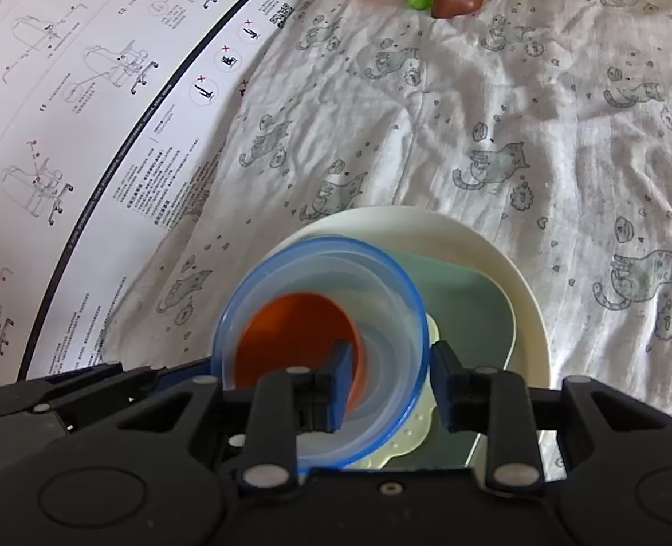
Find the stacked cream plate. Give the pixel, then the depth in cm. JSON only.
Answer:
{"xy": [488, 248], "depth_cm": 19.3}

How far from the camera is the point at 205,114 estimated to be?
39.7cm

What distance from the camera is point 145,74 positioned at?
1.225ft

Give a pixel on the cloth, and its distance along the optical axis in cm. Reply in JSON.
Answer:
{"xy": [603, 128], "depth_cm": 20.6}

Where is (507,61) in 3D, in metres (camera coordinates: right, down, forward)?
(0.118, -0.149, 0.256)

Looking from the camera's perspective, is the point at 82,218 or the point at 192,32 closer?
the point at 82,218

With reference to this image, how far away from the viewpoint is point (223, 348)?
0.580 feet

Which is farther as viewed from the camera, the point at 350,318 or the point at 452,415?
the point at 350,318

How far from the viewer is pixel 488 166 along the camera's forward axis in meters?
0.232

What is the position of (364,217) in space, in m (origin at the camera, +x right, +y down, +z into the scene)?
(0.016, -0.030, 0.235)

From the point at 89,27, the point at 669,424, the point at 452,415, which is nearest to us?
the point at 669,424

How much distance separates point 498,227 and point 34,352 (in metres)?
0.413

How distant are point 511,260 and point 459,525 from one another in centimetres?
15.7

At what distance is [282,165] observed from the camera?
315mm

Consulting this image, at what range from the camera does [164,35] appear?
382mm

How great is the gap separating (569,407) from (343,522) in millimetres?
55

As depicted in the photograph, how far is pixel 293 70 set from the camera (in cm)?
35.9

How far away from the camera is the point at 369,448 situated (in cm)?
13.8

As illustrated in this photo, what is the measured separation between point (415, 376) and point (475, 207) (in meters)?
0.122
